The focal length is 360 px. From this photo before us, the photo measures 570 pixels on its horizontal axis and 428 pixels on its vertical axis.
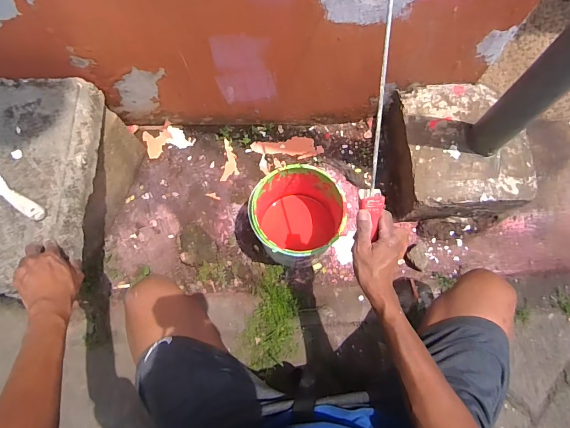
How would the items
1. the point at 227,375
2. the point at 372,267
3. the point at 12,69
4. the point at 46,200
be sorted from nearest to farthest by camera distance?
the point at 372,267 < the point at 227,375 < the point at 46,200 < the point at 12,69

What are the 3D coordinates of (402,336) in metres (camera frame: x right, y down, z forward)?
(0.151, 0.157, 0.456)

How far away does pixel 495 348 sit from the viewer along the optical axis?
1.740 feet

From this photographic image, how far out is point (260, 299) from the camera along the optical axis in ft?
2.674

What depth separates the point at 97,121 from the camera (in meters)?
0.717

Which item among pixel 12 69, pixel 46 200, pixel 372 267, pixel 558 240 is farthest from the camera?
pixel 558 240

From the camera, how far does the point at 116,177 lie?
0.838 m

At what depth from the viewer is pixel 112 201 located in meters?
0.852

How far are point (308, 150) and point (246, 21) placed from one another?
14.61 inches

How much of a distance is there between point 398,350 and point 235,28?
579mm

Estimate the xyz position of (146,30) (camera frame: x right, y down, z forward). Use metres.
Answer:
(-0.246, -0.327, 0.650)

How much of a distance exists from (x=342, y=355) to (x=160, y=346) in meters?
0.396

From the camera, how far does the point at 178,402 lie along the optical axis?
1.733ft

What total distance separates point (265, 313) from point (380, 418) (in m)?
0.317

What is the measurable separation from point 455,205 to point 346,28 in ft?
1.377

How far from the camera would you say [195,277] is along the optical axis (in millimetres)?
848

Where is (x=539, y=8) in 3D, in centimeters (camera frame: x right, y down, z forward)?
(71.6, -57.7, 98.6)

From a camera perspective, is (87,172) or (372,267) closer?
(372,267)

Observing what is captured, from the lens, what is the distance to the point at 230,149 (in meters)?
0.943

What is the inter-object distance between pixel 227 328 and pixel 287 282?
0.165 m

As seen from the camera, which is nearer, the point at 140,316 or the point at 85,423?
the point at 140,316

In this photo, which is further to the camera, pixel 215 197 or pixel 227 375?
pixel 215 197

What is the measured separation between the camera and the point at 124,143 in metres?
0.837
